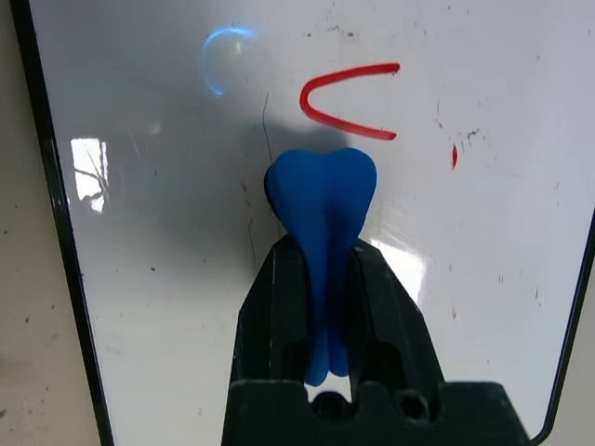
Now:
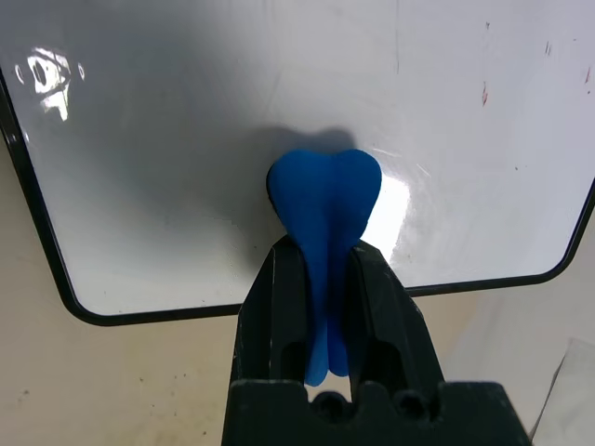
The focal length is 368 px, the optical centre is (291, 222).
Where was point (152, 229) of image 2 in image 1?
[185, 413]
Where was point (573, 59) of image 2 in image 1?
[523, 279]
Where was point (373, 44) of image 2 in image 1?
hidden
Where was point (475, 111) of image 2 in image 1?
[447, 319]
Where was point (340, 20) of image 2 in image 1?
hidden
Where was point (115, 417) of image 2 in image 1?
out of view
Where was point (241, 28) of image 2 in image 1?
hidden
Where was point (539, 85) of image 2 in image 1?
[498, 298]
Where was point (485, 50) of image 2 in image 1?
[451, 278]
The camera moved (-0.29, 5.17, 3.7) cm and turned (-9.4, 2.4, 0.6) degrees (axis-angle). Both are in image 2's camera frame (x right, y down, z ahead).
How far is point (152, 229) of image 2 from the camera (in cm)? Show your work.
In image 1: (185, 413)
Lens distortion: small
Corrected for the turn = (185, 413) rotated by (9.4, -2.4, -0.6) degrees = (177, 345)
Parallax in y = 345 - 229 = 116 px
Pixels from centre = 345 - 222 = 123 px
Depth = (focal length * move down - pixels from centre * move ahead) / parallax = (368 * 5.17 - 123 * 3.7) / 116 = (1902.56 - 455.1) / 116 = 1447.46 / 116 = 12.5 cm
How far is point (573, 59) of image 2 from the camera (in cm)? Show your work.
In image 1: (523, 279)
Lens distortion: small
Corrected for the turn = (523, 279) rotated by (9.4, -2.4, -0.6) degrees = (500, 215)
Parallax in y = 215 - 59 = 156 px
Pixels from centre = 215 - 222 = -7 px
Depth = (focal length * move down - pixels from centre * move ahead) / parallax = (368 * 5.17 - (-7) * 3.7) / 156 = (1902.56 - (-25.9)) / 156 = 1928.46 / 156 = 12.4 cm
